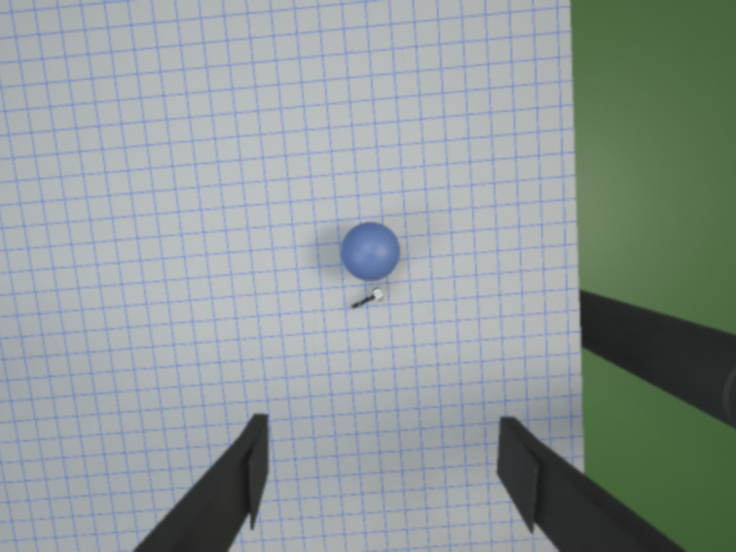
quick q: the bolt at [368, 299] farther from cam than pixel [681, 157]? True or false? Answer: false
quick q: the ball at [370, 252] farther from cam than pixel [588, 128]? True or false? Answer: false
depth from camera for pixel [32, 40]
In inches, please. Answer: approx. 16 inches
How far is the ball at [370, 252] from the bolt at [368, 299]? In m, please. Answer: approx. 0.07 meters
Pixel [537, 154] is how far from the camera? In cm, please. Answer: approx. 45 centimeters
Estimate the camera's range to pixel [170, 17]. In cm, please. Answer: approx. 42 centimeters
